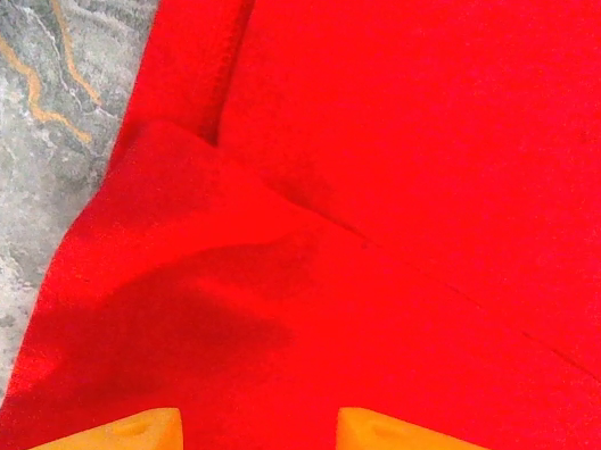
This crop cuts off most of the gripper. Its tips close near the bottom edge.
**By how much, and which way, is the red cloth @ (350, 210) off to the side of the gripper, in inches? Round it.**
right 1

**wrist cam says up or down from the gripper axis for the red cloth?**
up

